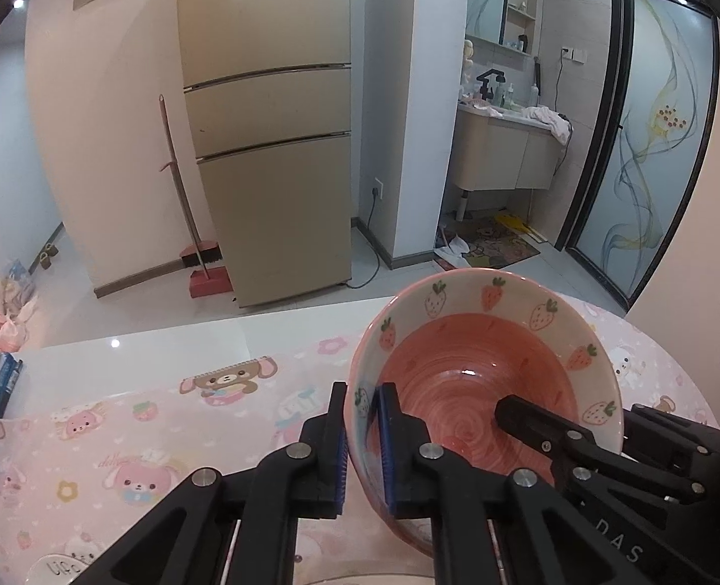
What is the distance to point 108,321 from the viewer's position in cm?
122.2

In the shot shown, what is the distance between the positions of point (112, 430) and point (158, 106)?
1363 mm

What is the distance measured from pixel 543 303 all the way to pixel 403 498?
11.1cm

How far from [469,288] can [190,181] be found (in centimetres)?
130.2

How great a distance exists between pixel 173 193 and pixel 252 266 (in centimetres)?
60.9

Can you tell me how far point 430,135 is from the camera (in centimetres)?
113.0

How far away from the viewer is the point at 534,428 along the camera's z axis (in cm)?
10.9

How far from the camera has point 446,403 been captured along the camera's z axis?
149 mm

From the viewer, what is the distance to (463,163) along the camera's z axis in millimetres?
1318

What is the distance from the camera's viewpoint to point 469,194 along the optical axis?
1.896 metres

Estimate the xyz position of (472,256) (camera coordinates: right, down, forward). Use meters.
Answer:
(0.633, -0.207, 1.651)

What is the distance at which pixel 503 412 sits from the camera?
12.8cm

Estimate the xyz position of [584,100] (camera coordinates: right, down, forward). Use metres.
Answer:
(1.334, -1.189, 1.201)

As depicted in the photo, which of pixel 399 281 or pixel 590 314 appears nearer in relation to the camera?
pixel 590 314

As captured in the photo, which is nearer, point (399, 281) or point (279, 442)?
point (279, 442)

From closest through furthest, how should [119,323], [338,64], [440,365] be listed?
[440,365] < [338,64] < [119,323]

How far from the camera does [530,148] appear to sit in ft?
4.294

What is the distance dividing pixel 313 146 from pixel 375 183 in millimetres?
598

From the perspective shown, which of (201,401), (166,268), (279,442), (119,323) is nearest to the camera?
(279,442)

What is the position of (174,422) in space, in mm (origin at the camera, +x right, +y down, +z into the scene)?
(-167, 113, 220)

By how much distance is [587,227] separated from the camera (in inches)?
62.58

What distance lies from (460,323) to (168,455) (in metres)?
0.249

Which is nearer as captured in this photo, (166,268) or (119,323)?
(119,323)
